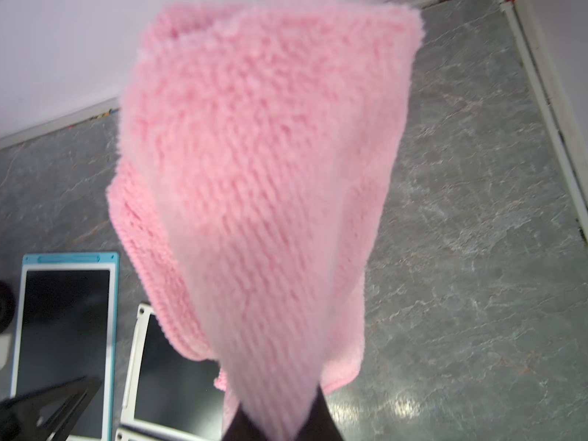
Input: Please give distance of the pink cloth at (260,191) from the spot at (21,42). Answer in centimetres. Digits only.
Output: 44.9
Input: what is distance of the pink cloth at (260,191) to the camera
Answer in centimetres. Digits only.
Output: 5.4
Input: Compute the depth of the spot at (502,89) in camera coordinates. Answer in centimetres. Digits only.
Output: 34.2
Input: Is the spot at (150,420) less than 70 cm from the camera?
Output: Yes.
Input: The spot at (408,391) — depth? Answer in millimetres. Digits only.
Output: 317
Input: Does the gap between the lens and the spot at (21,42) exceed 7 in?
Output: Yes.
